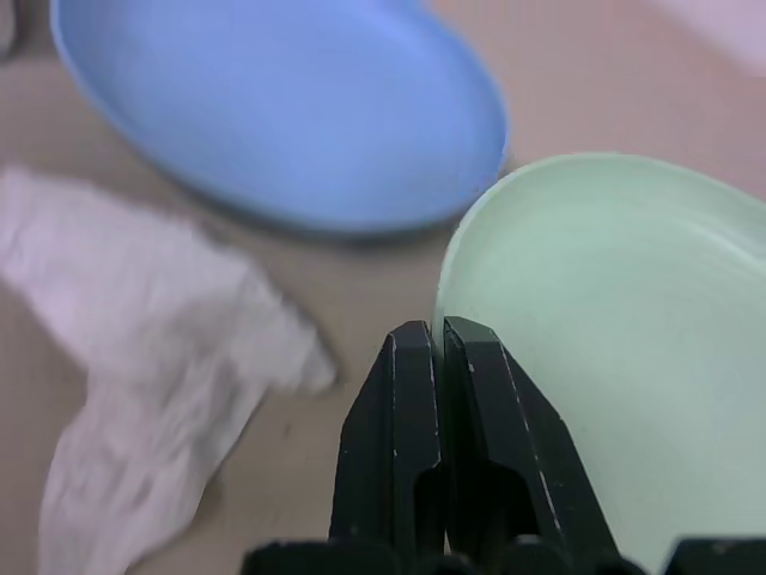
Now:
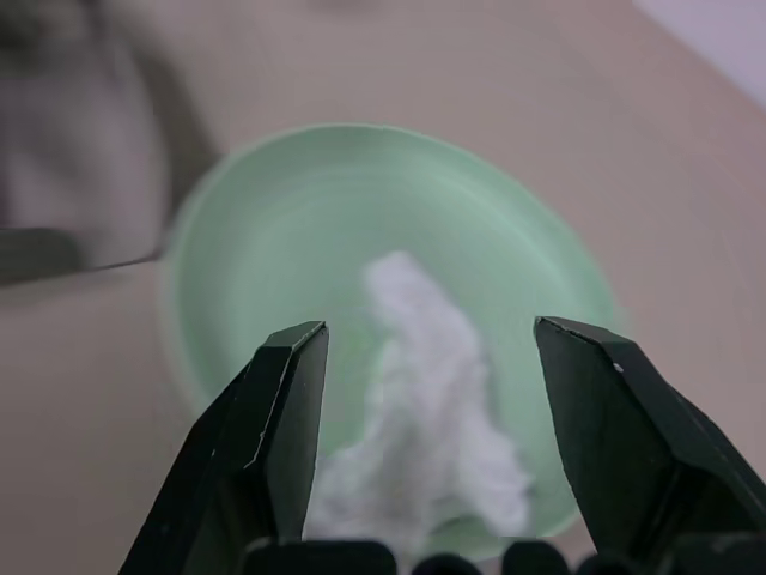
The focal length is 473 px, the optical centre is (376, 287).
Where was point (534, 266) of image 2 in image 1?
[379, 34]
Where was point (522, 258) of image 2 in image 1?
[366, 28]
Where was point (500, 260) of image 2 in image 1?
[348, 32]
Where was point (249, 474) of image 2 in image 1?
on the gripper
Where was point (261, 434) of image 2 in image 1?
on the gripper
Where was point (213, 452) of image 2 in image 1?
on the gripper
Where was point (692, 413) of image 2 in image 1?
on the gripper
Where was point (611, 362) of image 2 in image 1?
on the gripper
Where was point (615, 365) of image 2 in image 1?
on the gripper
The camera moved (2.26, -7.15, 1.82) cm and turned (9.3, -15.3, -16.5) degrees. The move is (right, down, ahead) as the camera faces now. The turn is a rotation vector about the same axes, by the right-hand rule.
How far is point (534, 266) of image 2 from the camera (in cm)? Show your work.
Same point in image 1: (379, 34)
Lens distortion: small
With the camera's turn undone = (379, 34) rotated by (-9.3, 15.3, 16.5) degrees = (564, 143)
Shift in y = 143 − 266 = -123 px
Pixels from centre = 143 − 287 = -144 px
Depth = (focal length × move down − pixels from centre × move ahead) ÷ shift = (473 × (-7.15) − (-144) × 1.82) ÷ (-123) = (-3381.95 − (-262.08)) ÷ (-123) = -3119.87 ÷ (-123) = 25.4 cm
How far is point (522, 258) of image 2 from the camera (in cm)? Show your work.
Same point in image 1: (366, 28)
Lens distortion: small
With the camera's turn undone = (366, 28) rotated by (-9.3, 15.3, 16.5) degrees = (552, 135)
Shift in y = 135 − 258 = -123 px
Pixels from centre = 135 − 287 = -152 px
Depth = (focal length × move down − pixels from centre × move ahead) ÷ shift = (473 × (-7.15) − (-152) × 1.82) ÷ (-123) = (-3381.95 − (-276.64)) ÷ (-123) = -3105.31 ÷ (-123) = 25.2 cm
